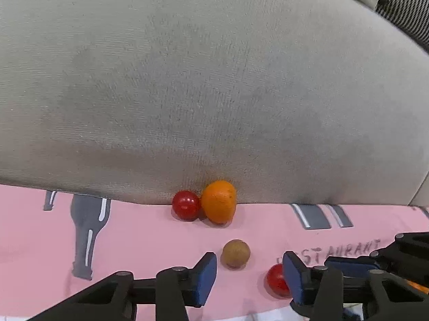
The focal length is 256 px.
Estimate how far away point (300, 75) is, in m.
0.236
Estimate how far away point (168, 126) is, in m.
0.223
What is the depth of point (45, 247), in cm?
16.6
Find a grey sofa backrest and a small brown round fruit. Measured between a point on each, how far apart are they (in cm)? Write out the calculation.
Grey sofa backrest: pixel (214, 89), depth ≈ 21.8 cm
Small brown round fruit: pixel (235, 253), depth ≈ 22.6 cm
Difference across the image ≈ 15.2 cm
Depth difference = 22.6 - 21.8 = 0.8 cm
Straight-line distance = sqrt(difference across the image^2 + depth difference^2) = sqrt(15.2^2 + 0.8^2) = 15.2 cm
